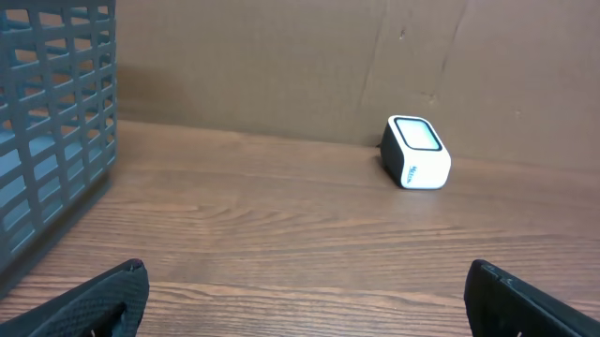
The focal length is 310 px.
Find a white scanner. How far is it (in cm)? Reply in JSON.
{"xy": [417, 154], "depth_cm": 49.3}
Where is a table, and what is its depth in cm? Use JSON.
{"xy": [282, 235], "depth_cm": 37.3}
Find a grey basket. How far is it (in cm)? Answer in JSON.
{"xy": [47, 123], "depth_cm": 24.6}
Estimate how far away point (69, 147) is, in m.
0.30
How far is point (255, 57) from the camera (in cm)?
55.7
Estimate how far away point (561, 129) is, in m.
0.66
